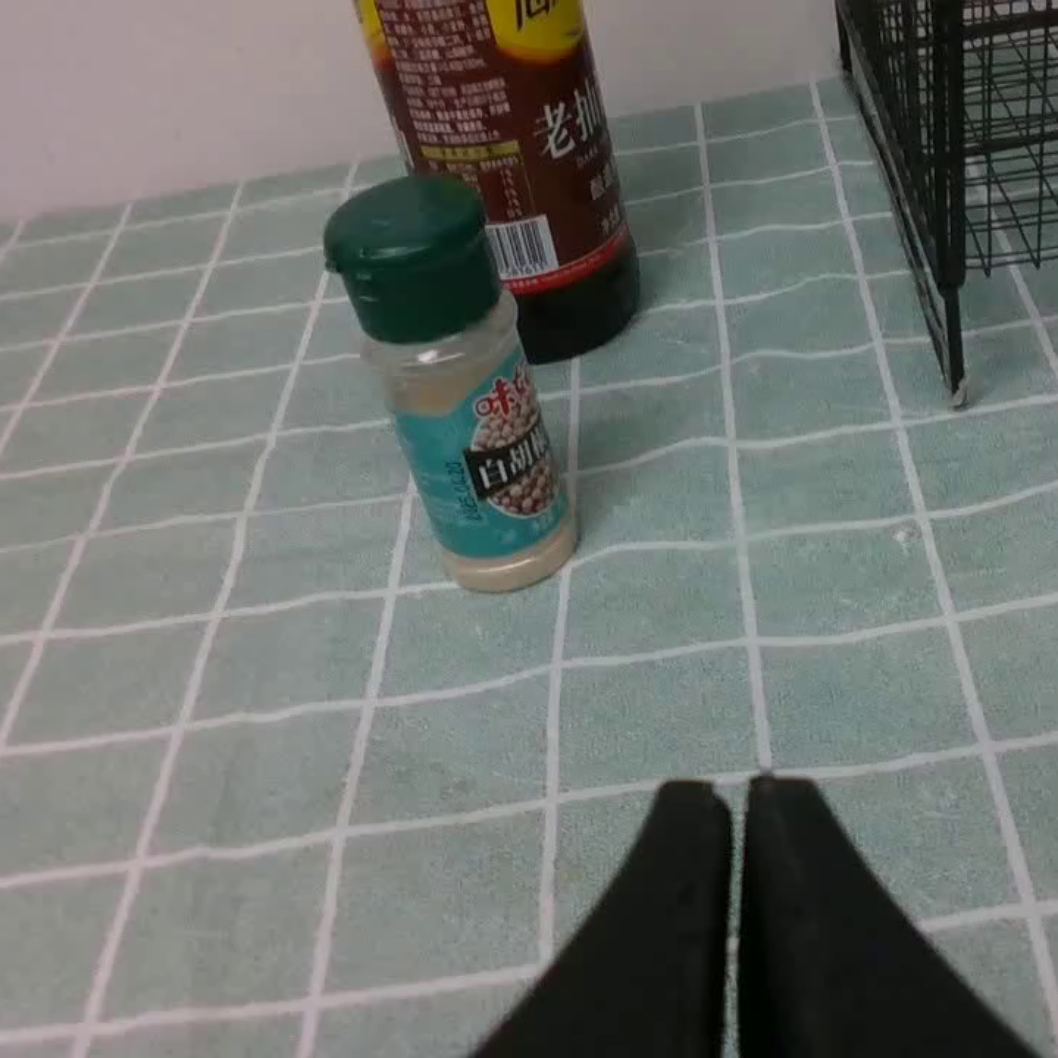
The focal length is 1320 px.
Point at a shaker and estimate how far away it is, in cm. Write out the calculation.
Position in the image: (465, 390)
Endpoints: (386, 181), (521, 587)
Apparent size = sqrt((521 - 386)^2 + (587 - 181)^2) = 428 px
Real size ≈ 10.6 cm
Depth = focal length * real size / apparent size = 1320 * 10.6 / 428 = 32.7 cm
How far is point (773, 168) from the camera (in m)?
0.502
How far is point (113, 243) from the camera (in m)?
0.540
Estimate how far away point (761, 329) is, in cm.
42.4
